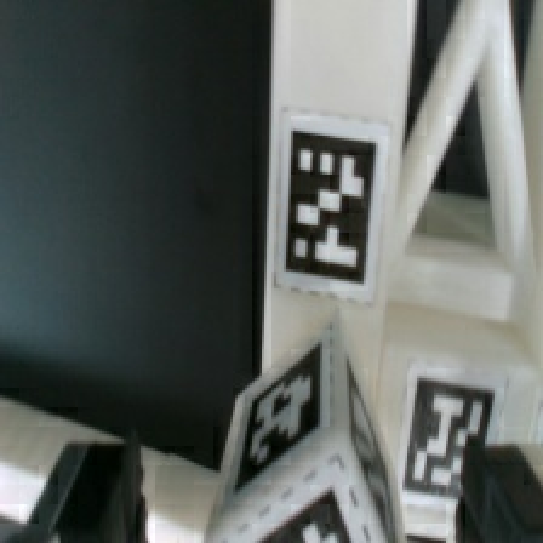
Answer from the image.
[request] How far is it from the spot @ column 333, row 207 over to point column 326, row 435 in centimetres? A rough figure will do.
[reply] 3 centimetres
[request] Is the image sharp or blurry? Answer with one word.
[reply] Blurry
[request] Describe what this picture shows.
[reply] A close view of white parts carrying black-and-white square-patterned markers, next to a large dark surface, with gripper fingers at the bottom corners.
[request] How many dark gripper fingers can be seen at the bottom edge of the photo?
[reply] Two dark gripper fingers can be seen.
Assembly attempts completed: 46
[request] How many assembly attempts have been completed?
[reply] 46 assembly attempts have been completed.
[request] Which one is closer to the lens, the spot @ column 333, row 207 or point column 44, row 398, in this image?
[reply] The spot @ column 333, row 207
